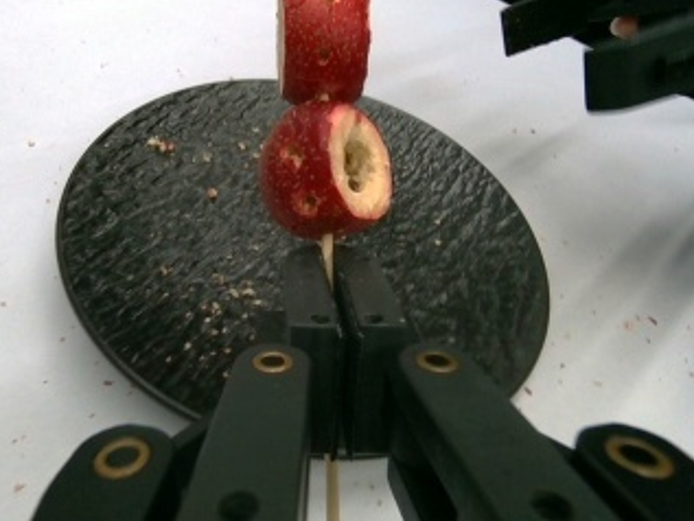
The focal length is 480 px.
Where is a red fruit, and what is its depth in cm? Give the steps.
Location: (325, 178)
Edges: (326, 103), (326, 233)
Span in pixels = 233 − 103 = 130 px
Real span ≈ 2.3 cm
Distance = focal length × real span / span in pixels = 480 × 2.3 / 130 = 8.5 cm
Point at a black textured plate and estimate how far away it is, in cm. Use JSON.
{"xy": [174, 244], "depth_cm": 19.8}
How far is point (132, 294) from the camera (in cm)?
17.3
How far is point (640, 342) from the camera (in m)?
0.220
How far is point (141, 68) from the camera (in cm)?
29.8
